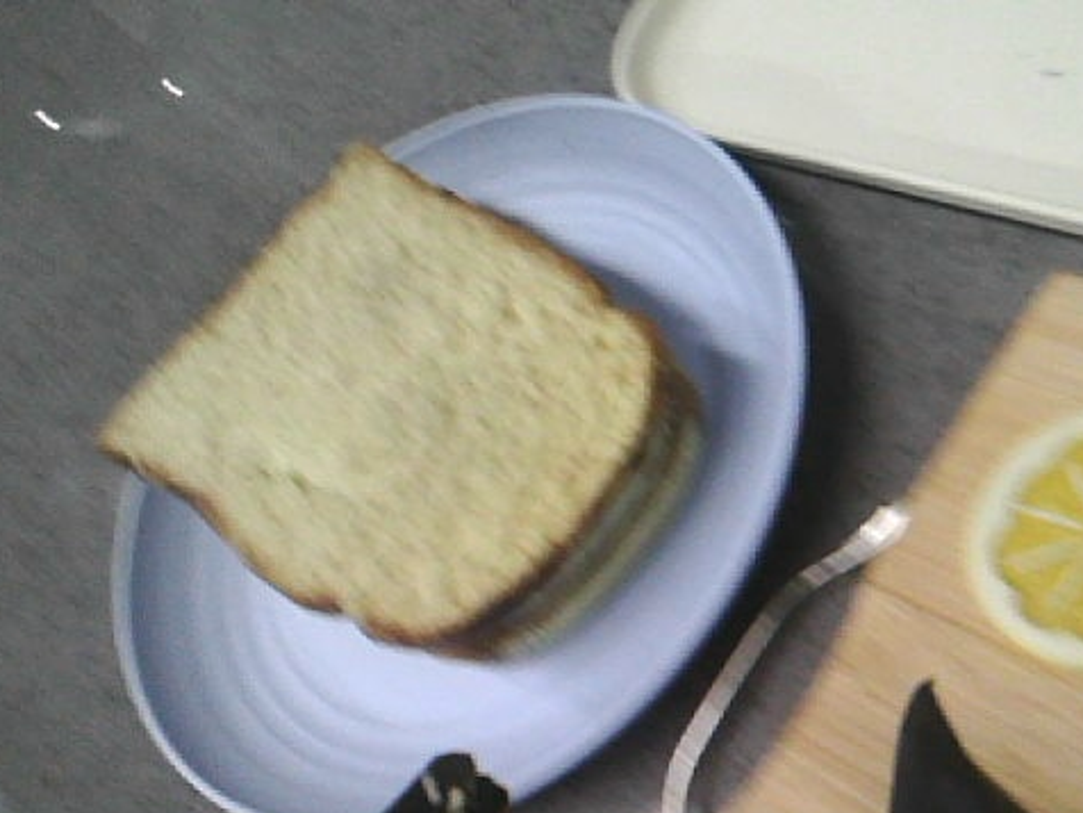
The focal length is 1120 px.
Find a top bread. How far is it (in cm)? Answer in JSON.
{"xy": [419, 420], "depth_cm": 27.7}
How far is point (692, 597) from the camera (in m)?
0.264
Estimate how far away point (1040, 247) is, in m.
0.275
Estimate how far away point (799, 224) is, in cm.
31.0
